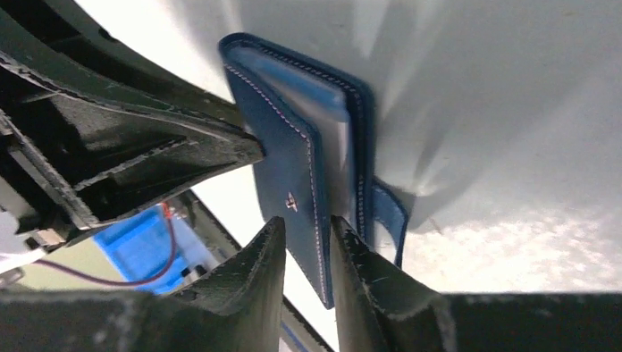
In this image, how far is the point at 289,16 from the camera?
0.131 meters

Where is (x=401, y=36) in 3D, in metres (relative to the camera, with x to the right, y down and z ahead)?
(0.024, -0.037, 0.101)

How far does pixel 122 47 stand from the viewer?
17.0cm

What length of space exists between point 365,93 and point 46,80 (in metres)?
0.109

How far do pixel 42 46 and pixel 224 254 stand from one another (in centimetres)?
34.0

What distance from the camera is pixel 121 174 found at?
0.172 metres

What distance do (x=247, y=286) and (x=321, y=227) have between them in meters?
0.081

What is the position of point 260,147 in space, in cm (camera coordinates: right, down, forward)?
(-2.2, -1.2, 17.0)

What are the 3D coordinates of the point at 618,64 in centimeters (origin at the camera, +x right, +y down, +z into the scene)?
(5.6, -2.0, 6.9)

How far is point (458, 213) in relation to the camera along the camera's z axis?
123mm

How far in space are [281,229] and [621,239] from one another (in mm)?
88

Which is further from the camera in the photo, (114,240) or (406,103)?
(114,240)

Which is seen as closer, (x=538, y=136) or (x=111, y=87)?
(x=538, y=136)

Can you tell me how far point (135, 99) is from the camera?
0.490 feet

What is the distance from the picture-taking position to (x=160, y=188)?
17.8 centimetres

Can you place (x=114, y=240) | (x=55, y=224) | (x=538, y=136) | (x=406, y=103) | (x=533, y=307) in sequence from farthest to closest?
(x=114, y=240), (x=55, y=224), (x=406, y=103), (x=538, y=136), (x=533, y=307)

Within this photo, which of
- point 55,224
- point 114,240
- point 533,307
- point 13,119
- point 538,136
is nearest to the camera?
point 533,307

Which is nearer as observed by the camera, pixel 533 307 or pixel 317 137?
pixel 533 307

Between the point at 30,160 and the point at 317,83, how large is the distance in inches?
4.53

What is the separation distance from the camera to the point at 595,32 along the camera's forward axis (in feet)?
0.228

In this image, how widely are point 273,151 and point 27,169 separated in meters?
0.098

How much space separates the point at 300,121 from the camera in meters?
0.134

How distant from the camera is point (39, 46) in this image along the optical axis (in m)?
0.135
